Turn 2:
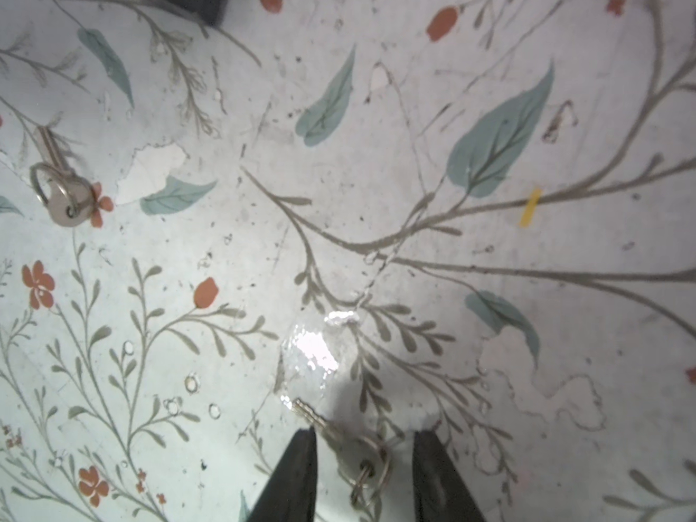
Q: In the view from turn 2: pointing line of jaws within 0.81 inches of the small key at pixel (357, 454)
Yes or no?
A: yes
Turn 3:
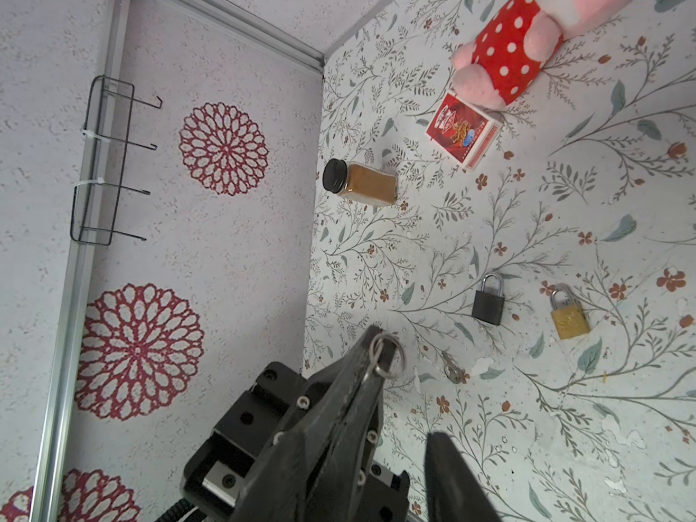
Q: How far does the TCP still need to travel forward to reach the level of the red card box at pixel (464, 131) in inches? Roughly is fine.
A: 15 inches
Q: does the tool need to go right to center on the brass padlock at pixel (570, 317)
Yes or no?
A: yes
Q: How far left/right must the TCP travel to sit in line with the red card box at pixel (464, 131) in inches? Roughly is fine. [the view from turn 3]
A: right: 5 inches
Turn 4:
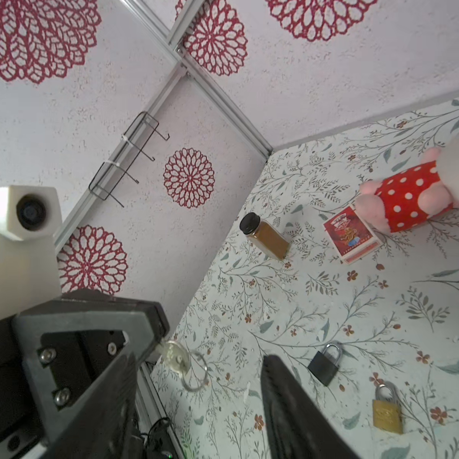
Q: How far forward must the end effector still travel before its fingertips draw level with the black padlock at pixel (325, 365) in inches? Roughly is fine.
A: 6 inches
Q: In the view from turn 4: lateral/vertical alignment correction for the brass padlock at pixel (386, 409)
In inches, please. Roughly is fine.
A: right: 8 inches and down: 8 inches
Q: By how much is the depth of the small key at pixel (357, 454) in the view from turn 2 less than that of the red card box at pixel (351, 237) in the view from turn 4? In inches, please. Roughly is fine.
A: 12 inches
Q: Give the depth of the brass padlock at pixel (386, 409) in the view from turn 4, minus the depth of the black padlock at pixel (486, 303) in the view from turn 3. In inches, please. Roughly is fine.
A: -4 inches
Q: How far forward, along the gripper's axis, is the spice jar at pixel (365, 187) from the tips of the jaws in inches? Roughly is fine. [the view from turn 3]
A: 16 inches
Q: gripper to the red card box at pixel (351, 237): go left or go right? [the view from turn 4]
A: right
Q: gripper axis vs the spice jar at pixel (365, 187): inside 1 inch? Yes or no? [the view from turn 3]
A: no
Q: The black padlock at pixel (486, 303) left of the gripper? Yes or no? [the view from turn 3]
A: no
